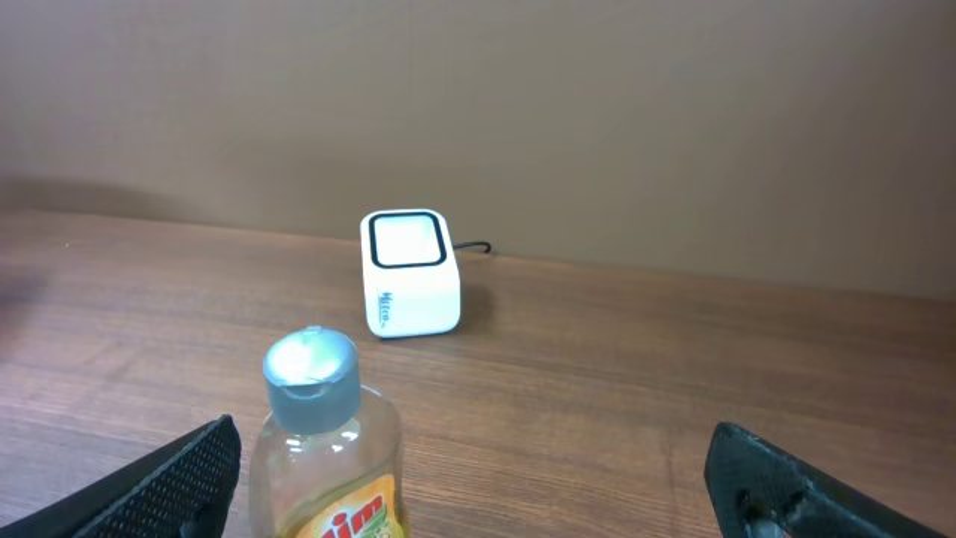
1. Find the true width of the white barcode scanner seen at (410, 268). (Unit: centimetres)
9.0 cm.
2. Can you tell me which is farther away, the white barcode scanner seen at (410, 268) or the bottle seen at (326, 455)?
The white barcode scanner.
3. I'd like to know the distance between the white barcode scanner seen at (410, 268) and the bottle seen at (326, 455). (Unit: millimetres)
303 mm.
